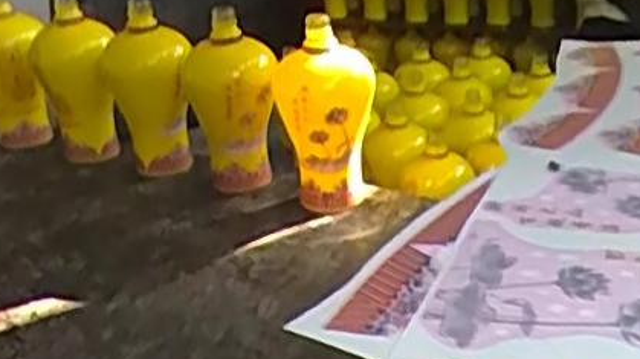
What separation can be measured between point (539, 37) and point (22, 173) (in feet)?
3.389

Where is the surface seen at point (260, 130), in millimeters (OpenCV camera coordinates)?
(-64, -52, 988)

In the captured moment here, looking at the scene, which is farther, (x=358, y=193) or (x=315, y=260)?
(x=358, y=193)

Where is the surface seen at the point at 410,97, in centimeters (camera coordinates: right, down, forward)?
(13.5, -12.3, 136.7)

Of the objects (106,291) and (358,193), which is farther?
(358,193)

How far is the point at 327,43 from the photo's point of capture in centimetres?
86.0

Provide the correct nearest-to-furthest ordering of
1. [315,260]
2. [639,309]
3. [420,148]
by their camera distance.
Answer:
[639,309]
[315,260]
[420,148]

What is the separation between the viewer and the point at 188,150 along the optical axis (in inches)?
42.09

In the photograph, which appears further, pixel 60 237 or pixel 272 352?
pixel 60 237

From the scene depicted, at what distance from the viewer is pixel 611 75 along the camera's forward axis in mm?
546

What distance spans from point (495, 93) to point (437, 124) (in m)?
0.155

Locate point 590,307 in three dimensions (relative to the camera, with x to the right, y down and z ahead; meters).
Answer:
(0.096, 0.046, 0.323)

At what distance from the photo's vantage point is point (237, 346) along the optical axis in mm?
806

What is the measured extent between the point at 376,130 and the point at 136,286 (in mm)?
520

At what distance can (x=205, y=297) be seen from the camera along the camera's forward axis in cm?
88.3

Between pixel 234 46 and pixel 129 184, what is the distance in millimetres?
235

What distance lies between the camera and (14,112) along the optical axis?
110.4 cm

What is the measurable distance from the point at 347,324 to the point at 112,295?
23.01 inches

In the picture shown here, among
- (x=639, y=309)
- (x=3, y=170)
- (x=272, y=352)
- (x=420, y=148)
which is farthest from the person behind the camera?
(x=420, y=148)

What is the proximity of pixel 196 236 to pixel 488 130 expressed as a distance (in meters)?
0.460

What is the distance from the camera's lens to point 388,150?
1294 millimetres

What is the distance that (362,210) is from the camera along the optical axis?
1010mm

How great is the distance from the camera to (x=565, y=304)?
326 mm
